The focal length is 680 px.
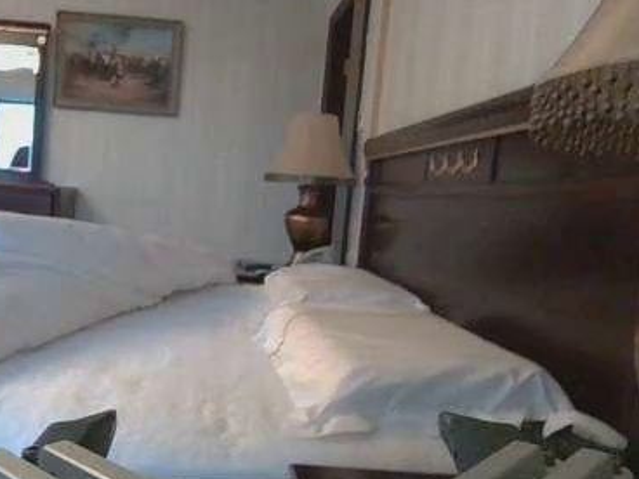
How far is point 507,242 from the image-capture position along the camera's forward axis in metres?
1.488

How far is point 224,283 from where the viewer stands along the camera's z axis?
8.170ft

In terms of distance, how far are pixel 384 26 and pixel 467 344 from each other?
2019 mm

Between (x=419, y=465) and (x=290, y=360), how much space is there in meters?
0.435

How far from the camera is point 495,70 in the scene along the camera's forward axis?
173.1 cm

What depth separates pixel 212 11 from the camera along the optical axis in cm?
430.5

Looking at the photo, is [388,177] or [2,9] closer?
[388,177]

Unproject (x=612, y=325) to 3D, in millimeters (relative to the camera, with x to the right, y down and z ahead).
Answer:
(454, 136, 1105)

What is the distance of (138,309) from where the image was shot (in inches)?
73.31

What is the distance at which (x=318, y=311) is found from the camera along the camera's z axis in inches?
58.59

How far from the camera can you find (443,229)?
6.187 feet

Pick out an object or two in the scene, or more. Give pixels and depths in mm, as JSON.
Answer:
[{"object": "bed", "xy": [188, 387], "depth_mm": 1162}]

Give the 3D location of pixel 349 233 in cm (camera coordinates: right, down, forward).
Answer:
(13.7, -2.5, 322.9)

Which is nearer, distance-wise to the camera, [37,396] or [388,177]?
[37,396]

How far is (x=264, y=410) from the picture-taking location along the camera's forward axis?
1.068 m

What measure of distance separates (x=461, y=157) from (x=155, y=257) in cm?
87.4

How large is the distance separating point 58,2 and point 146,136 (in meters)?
0.985

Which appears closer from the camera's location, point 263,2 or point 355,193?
point 355,193
